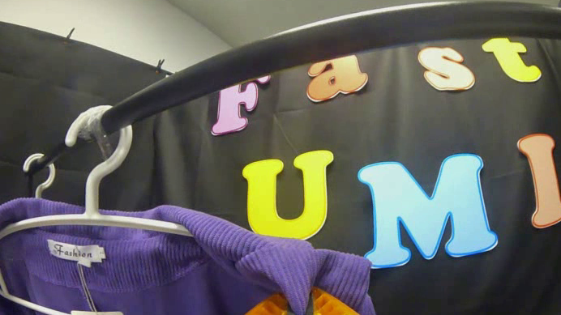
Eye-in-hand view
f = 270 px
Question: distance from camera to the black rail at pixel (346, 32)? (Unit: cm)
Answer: about 8.3 centimetres

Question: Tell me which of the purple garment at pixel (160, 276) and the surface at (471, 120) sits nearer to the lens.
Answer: the purple garment at pixel (160, 276)

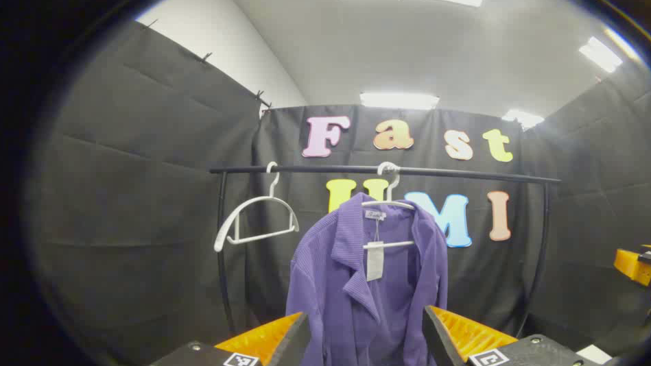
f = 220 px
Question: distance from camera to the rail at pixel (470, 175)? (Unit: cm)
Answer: about 39.6 centimetres

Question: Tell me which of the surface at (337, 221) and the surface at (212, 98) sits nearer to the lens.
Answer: the surface at (337, 221)

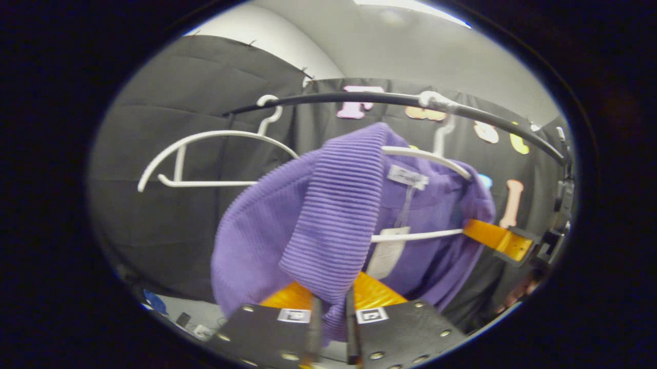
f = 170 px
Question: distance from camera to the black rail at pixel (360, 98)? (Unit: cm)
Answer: about 18.4 centimetres

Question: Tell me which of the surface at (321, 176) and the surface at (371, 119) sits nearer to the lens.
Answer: the surface at (321, 176)

